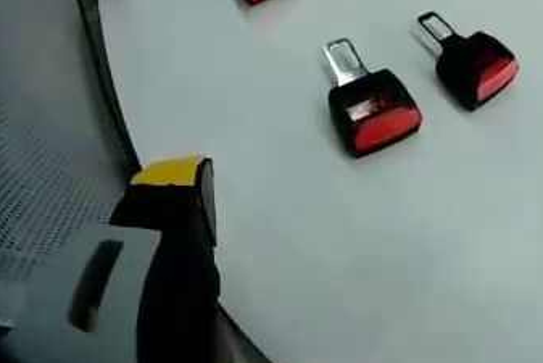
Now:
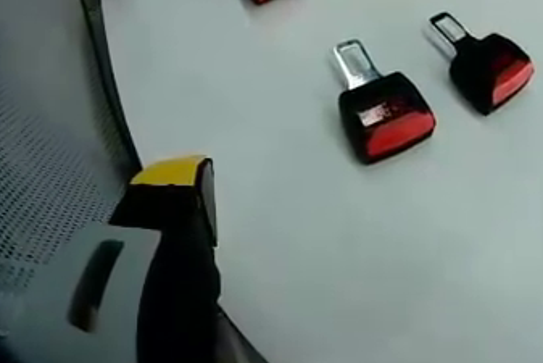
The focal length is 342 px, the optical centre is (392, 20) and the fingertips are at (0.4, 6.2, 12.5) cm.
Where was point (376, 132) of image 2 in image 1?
[363, 127]
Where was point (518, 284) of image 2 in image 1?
[509, 281]
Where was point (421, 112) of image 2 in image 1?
[407, 107]
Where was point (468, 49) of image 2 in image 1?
[454, 47]
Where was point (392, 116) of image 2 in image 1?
[379, 112]
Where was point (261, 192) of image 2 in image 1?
[255, 188]
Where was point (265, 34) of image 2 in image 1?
[258, 34]
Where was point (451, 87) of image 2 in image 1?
[438, 84]
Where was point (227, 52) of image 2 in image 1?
[222, 51]
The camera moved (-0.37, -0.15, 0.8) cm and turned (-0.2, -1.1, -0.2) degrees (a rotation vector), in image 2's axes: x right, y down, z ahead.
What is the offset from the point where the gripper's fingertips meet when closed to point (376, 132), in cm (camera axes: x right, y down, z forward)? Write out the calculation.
Same point in image 1: (363, 127)
Lens distortion: small
With the camera's turn undone = (363, 127) rotated by (0.2, 1.1, 0.2) degrees = (369, 125)
Parallax in x = 369 - 376 = -7 px, too small to triangulate
Estimated depth: about 20.2 cm
Right of the camera: about -1.0 cm
Down from the camera: about 6.9 cm
Offset = (right, down, depth) - fingertips = (-1.0, 6.9, 20.2) - (0.4, 6.2, 12.5) = (-1.4, 0.7, 7.7) cm
Between the fingers? no
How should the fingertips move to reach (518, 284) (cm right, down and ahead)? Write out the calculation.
Same point in image 1: (509, 281)
Lens distortion: too large to triangulate
Estimated depth: about 15.6 cm
Right of the camera: about 7.9 cm
Down from the camera: about 16.6 cm
Offset = (right, down, depth) - fingertips = (7.9, 16.6, 15.6) - (0.4, 6.2, 12.5) = (7.5, 10.4, 3.1) cm
Between the fingers? no
